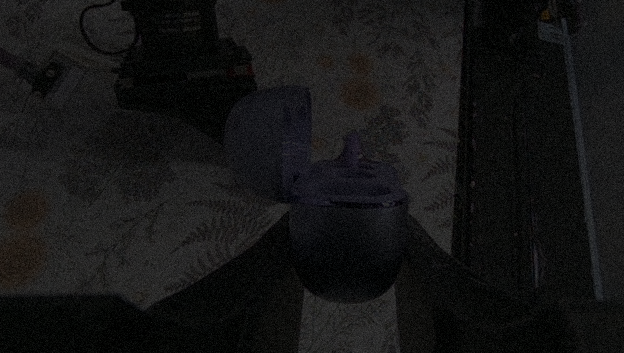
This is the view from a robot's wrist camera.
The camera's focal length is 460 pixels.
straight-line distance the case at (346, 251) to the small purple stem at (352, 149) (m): 0.041
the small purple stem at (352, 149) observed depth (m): 0.130
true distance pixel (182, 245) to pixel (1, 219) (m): 0.137
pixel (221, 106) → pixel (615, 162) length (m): 0.416
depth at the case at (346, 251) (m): 0.097
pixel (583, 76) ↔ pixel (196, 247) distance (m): 0.480
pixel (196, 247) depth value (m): 0.382
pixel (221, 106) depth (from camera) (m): 0.369
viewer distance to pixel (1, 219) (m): 0.377
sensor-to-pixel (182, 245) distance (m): 0.382
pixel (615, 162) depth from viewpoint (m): 0.470
